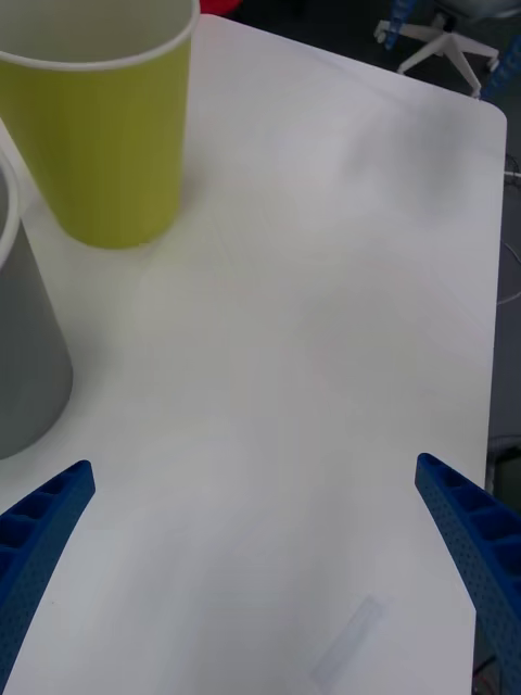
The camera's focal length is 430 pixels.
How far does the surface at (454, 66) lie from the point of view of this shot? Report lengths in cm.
around 208.5 centimeters
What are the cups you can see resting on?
A white tabletop
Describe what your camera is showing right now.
A white tabletop with a yellow-green cup and a grey cup at the left, seen between two blue gripper fingers, with a white chair base on the dark floor beyond.
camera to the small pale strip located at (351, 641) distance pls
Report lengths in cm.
around 35.7 centimeters
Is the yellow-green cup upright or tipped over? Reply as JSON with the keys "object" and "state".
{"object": "yellow-green cup", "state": "upright"}
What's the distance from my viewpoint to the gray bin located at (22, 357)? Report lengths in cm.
around 29.2 centimeters
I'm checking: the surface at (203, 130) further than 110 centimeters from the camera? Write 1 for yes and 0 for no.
0
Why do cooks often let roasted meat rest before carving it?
Resting helps the meat hold on to more of its juices when it is cut.
